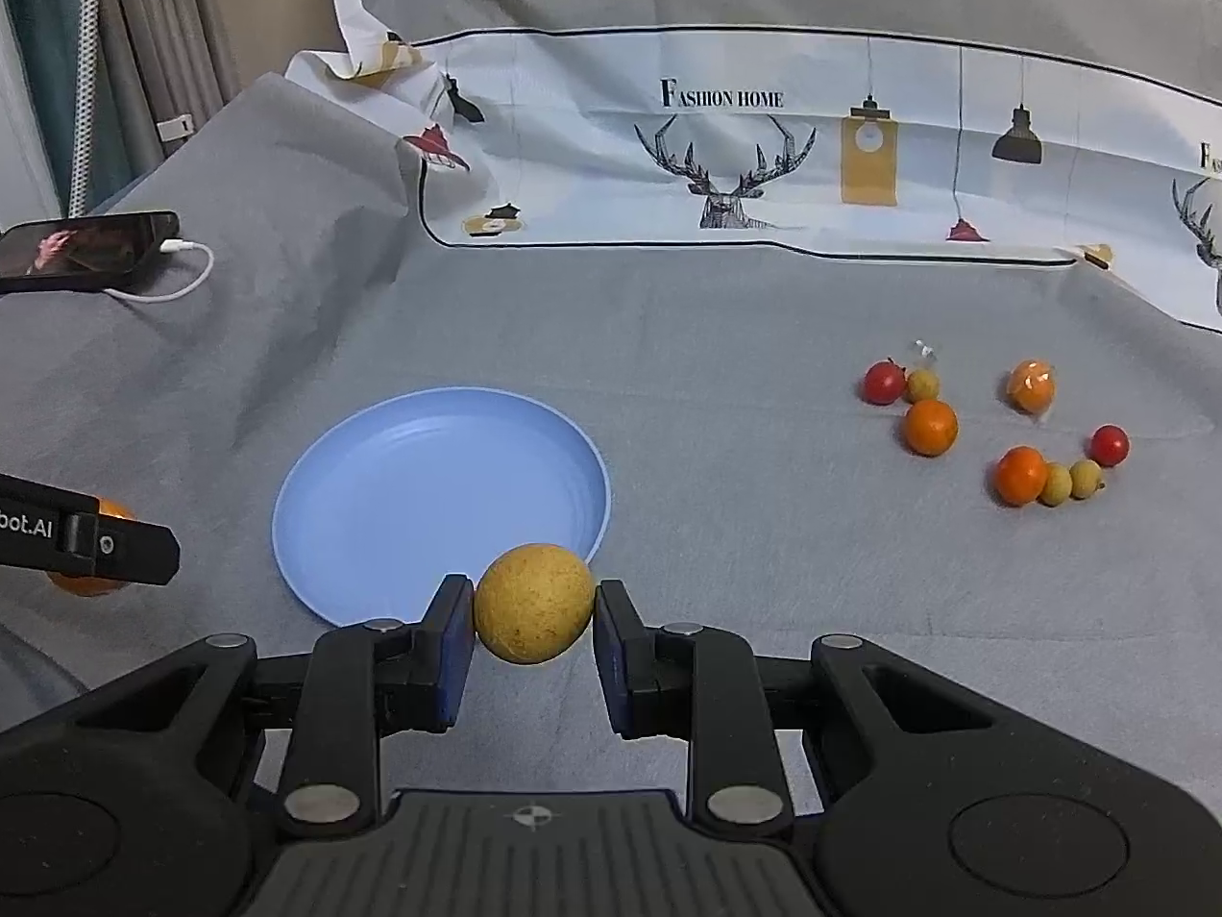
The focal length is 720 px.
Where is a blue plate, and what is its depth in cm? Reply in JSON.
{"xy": [416, 491], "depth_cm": 44.3}
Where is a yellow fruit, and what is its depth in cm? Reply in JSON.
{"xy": [533, 604], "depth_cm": 13.3}
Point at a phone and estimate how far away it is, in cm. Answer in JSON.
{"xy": [90, 252], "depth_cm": 39.4}
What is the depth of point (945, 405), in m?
0.43
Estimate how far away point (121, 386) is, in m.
0.37
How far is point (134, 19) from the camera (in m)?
0.73
